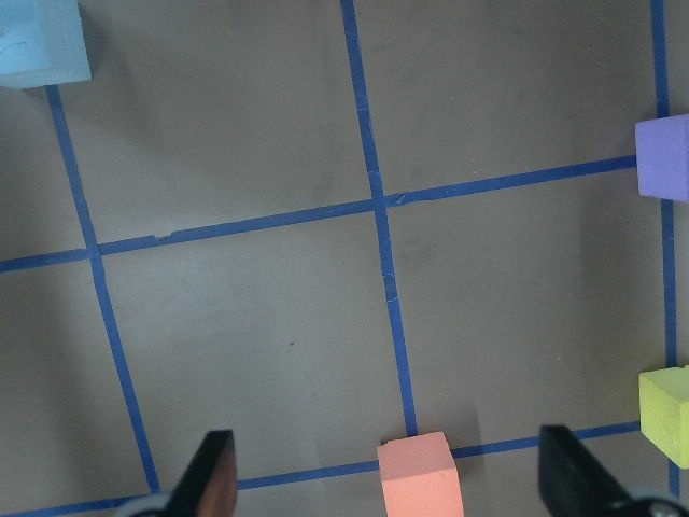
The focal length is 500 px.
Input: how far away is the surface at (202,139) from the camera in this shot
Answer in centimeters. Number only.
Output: 40.3
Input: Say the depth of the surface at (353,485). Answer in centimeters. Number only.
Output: 46.2
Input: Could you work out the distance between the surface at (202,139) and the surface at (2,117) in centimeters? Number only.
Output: 16.3
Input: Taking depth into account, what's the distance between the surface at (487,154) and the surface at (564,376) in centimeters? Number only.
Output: 20.7
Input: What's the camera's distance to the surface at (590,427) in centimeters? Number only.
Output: 45.1
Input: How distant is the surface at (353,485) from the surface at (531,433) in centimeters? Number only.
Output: 16.8
